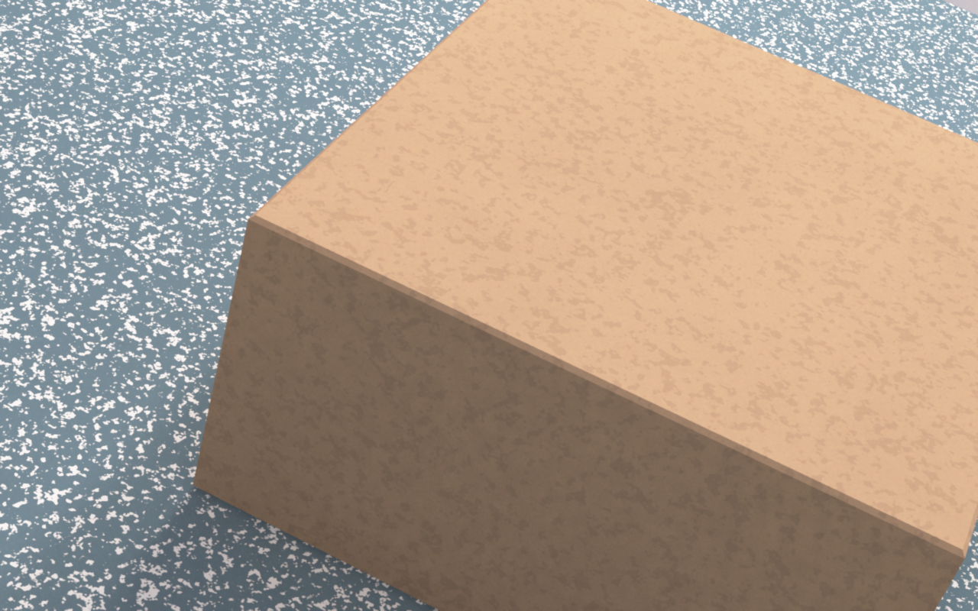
| depth reading for pixel x=504, y=402 | 29 cm |
| camera distance difference pixel x=837, y=106 vs pixel x=652, y=239 | 5 cm |
| pixel x=284, y=334 distance to camera | 30 cm |
| depth at pixel x=422, y=163 | 32 cm |
| pixel x=949, y=321 range from camera | 32 cm |
